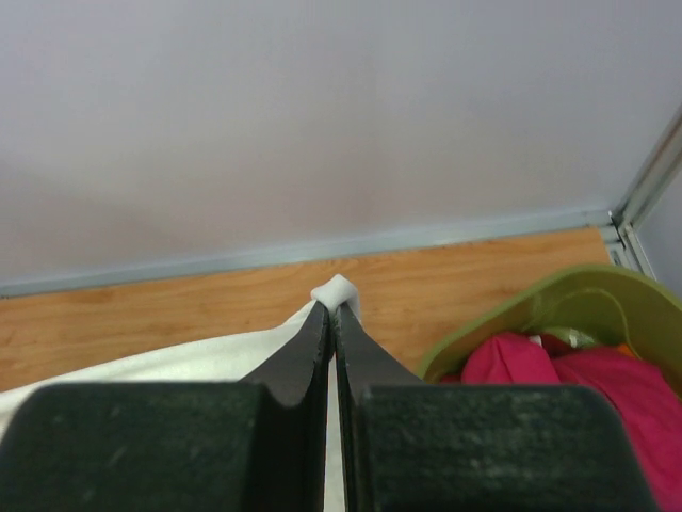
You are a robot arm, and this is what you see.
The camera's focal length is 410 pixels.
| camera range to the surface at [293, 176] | 21.9 inches |
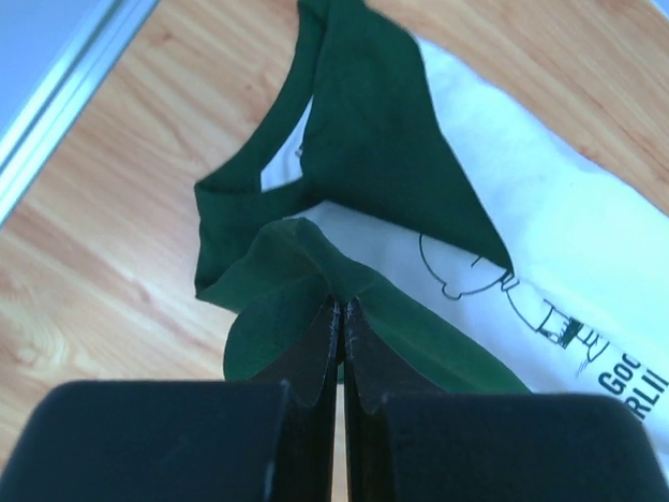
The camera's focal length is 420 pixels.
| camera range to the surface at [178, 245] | 13.0 inches |
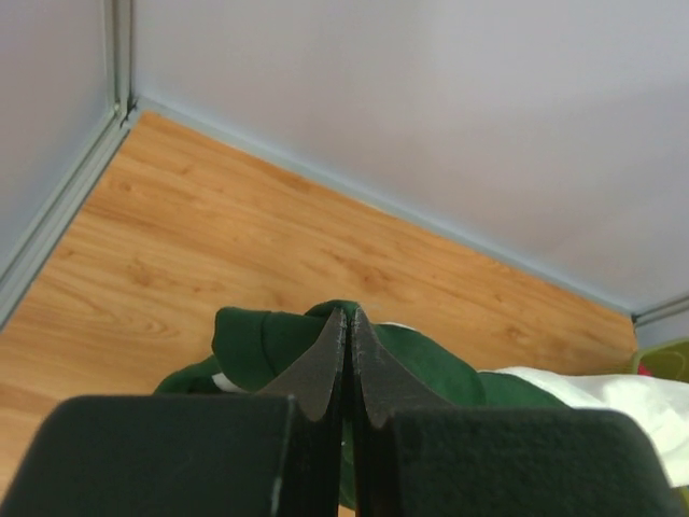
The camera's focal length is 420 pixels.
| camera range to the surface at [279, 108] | 26.3 inches |
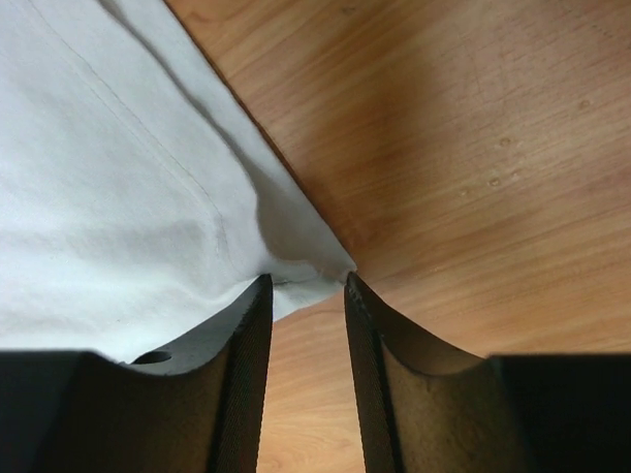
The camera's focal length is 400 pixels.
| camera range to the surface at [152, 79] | 4.8 inches |
